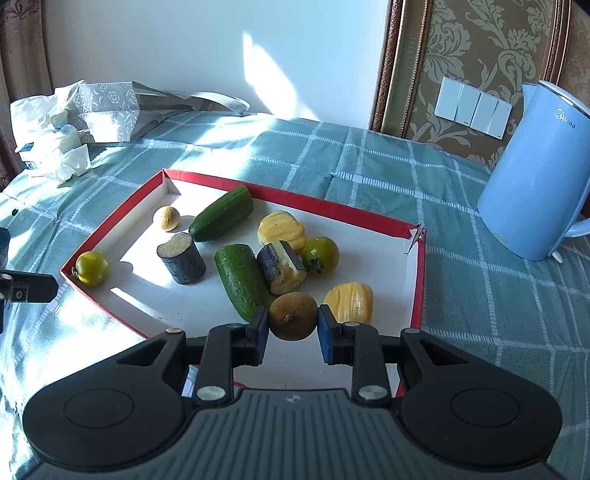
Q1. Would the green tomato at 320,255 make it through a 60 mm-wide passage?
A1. Yes.

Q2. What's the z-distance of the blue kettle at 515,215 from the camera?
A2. ~279 mm.

